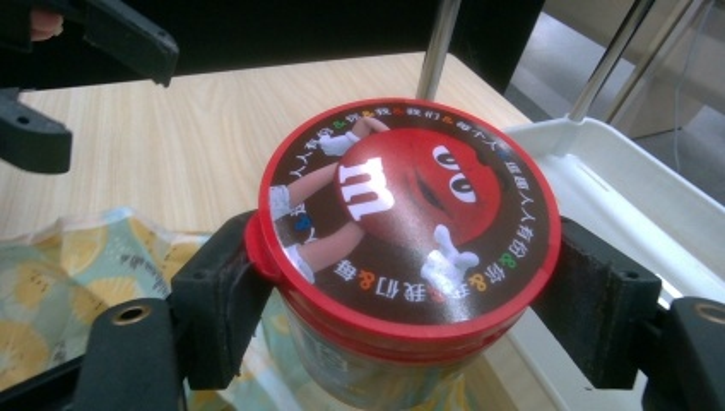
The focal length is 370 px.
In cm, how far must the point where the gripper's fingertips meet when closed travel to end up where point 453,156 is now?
4.4

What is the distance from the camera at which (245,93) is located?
0.433 m

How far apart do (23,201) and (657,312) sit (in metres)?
0.398

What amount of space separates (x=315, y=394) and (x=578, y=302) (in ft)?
0.393

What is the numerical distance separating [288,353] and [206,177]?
0.215 metres

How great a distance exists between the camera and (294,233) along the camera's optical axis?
0.199ft

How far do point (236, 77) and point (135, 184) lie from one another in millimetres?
198

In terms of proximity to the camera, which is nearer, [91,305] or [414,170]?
[414,170]

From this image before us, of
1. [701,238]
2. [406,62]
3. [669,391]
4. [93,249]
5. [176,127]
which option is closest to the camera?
[669,391]

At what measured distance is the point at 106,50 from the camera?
0.178 m

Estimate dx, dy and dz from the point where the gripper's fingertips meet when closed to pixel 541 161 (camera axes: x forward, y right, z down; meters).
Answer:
(0.216, 0.150, -0.045)

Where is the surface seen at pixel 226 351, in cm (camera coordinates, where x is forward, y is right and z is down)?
(6.6, -2.4, 2.6)

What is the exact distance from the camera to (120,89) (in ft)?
1.359

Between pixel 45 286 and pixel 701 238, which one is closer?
pixel 45 286

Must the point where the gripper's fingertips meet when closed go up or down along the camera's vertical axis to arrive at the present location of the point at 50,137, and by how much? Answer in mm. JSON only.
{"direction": "up", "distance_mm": 29}

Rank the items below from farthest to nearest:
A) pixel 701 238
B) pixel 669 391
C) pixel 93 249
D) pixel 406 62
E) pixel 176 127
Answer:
pixel 406 62
pixel 176 127
pixel 701 238
pixel 93 249
pixel 669 391

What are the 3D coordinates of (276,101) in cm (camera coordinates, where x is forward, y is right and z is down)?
(42.6, -9.9, -11.8)

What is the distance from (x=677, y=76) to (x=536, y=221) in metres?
1.586

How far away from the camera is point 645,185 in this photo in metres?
0.292

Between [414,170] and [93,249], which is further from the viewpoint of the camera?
[93,249]

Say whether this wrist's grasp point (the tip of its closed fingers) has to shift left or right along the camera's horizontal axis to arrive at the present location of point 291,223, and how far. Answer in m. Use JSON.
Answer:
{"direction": "left", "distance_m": 0.020}

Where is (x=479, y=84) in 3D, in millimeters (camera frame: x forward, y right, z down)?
(501, 159, -163)

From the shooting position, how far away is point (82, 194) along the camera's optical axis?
306mm

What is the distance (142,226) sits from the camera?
17.9 centimetres

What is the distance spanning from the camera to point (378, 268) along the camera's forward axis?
0.188 feet

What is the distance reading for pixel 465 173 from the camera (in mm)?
70

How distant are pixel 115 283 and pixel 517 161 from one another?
0.559ft
